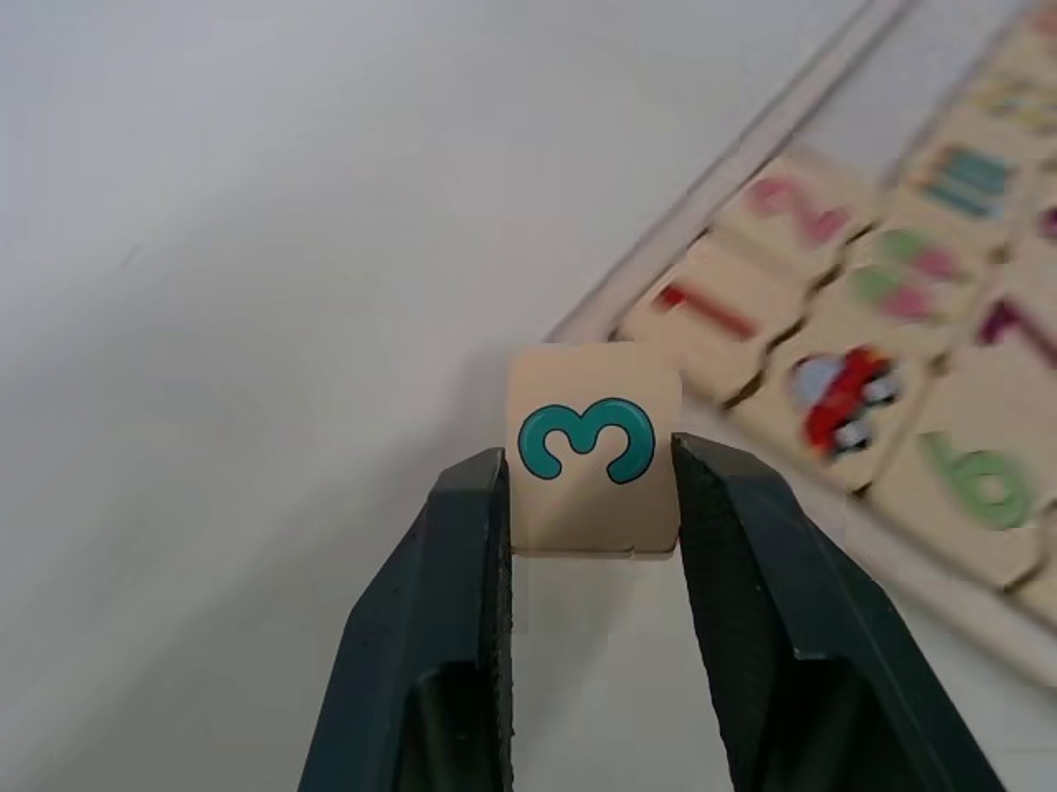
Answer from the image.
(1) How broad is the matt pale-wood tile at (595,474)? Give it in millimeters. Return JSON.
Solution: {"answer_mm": 24}
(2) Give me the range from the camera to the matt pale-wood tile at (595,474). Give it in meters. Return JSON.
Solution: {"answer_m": 0.096}
